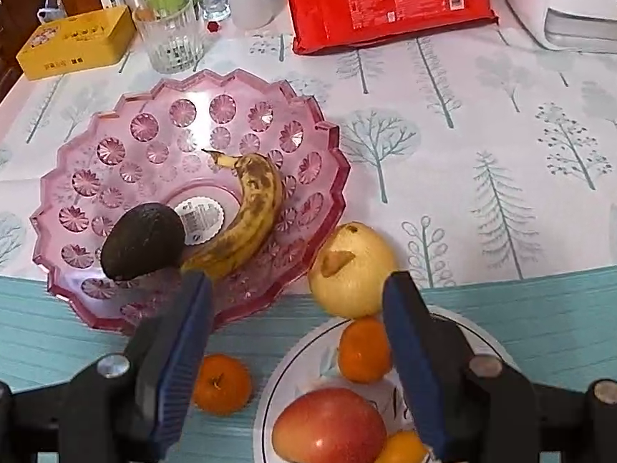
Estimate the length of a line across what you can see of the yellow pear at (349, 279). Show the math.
Physical size ~ 6.9 cm
Edge pixels: (333, 315), (373, 229)
Size in the image = sqrt((373 - 333)**2 + (315 - 229)**2) = 95 px
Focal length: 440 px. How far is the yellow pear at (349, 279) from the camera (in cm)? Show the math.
Distance from the camera = focal length * physical size / size in the image = 440 * 6.9 / 95 = 32.0 cm
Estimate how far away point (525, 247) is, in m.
0.35
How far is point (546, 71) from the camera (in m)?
0.50
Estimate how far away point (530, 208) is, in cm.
37.4
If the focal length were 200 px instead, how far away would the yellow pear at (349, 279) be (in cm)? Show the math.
Distance from the camera = focal length * physical size / size in the image = 200 * 6.9 / 95 = 14.5 cm
